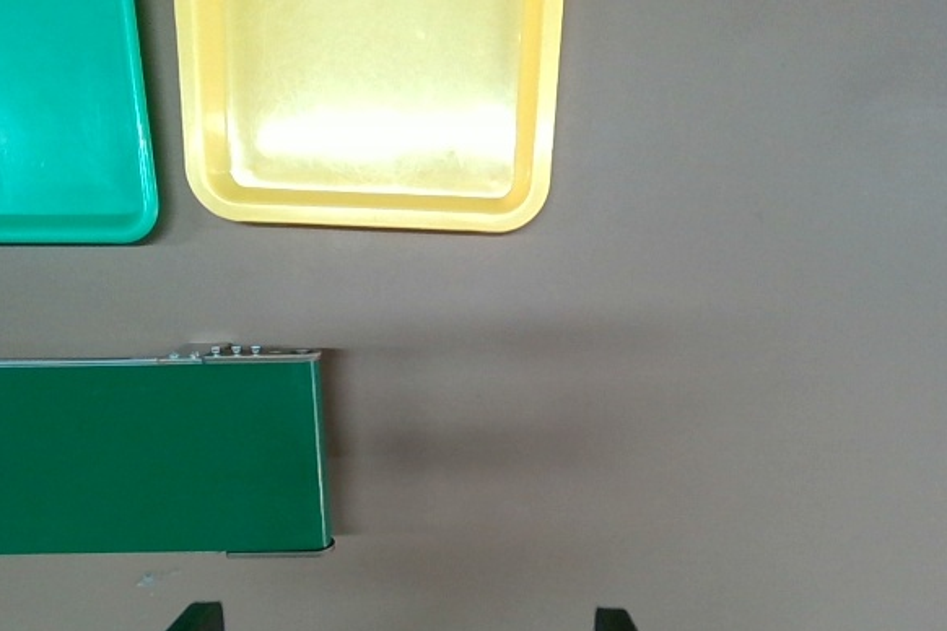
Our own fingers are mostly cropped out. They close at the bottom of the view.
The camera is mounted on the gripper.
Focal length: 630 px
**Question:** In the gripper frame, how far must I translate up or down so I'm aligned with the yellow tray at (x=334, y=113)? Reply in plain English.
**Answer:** The gripper's vertical error to the yellow tray at (x=334, y=113), expressed in its own frame, is 9.1 inches up.

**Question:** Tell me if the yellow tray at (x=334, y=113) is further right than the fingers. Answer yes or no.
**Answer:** No.

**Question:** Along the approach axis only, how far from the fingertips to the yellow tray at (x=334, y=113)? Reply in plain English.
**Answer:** The forward offset of the yellow tray at (x=334, y=113) from the gripper's fingertips along the approach axis is 13.2 inches.

